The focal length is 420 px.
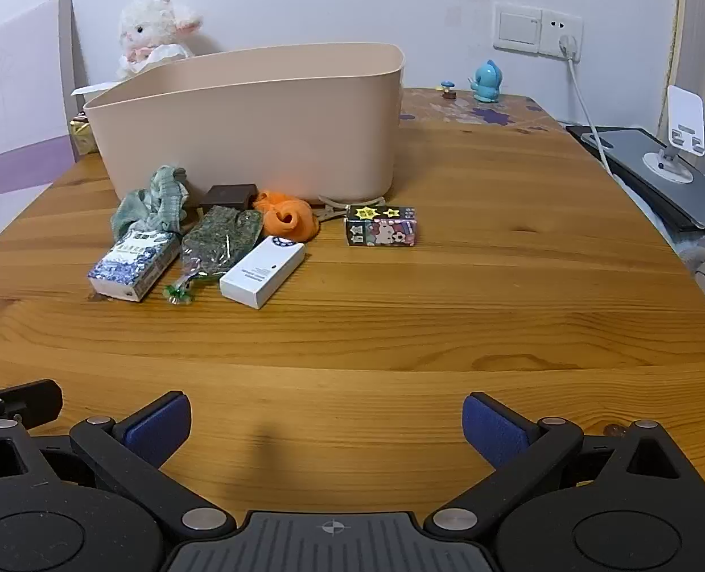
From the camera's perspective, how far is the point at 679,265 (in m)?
0.300

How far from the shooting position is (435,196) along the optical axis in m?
0.380

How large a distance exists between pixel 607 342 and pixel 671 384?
0.179ft

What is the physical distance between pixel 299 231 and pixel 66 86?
68.1 centimetres

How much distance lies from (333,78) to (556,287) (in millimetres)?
219

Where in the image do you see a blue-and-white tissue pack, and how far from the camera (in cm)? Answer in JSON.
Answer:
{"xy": [135, 264], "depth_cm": 28.0}

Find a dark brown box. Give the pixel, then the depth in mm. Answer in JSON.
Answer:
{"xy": [229, 197], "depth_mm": 328}

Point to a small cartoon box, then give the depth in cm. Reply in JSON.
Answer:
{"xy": [381, 227], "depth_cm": 30.9}

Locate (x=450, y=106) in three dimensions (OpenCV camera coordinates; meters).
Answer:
(0.155, -0.279, 0.609)

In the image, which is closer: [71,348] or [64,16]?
[71,348]

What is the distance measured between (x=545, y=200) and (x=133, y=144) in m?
0.388

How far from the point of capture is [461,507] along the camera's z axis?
61 mm

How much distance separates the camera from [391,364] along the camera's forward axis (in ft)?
0.771

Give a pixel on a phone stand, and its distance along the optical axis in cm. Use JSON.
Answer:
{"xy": [671, 166], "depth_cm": 54.2}

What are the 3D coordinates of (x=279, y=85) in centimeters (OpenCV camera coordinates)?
(-5.2, -14.8, 28.4)

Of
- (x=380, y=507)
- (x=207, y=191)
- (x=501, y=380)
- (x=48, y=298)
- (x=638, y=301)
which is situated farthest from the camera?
(x=207, y=191)

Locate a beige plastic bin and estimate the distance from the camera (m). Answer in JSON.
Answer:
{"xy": [250, 126], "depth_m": 0.309}

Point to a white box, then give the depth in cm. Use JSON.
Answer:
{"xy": [263, 271], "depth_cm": 27.8}

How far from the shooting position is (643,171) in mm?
539

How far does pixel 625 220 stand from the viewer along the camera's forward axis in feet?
1.160

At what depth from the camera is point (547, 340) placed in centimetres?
24.3

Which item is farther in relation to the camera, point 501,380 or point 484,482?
point 501,380

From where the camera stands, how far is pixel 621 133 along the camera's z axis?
2.117 ft
